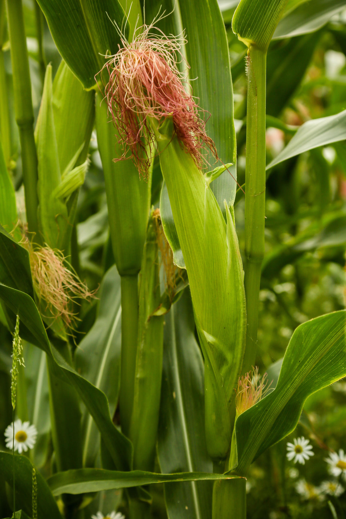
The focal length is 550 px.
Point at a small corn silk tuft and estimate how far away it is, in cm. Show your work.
Position in the image: (153, 96)
Edge pixels: (136, 30), (199, 166)
Apparent span = √((199 − 136)² + (166 − 30)²) = 150 px
Real span ≈ 11.6 cm
Depth = focal length × real span / apparent span = 550 × 11.6 / 150 = 42.5 cm
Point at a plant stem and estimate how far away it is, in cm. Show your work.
Position in the image: (255, 196)
Edge pixels: (250, 369), (255, 48)
Apparent span = √((255 − 250)² + (369 − 48)²) = 321 px
Real span ≈ 25.7 cm
Depth = focal length × real span / apparent span = 550 × 25.7 / 321 = 44.0 cm
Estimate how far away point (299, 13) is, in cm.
63.7
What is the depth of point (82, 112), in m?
0.514
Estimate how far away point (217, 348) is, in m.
0.425
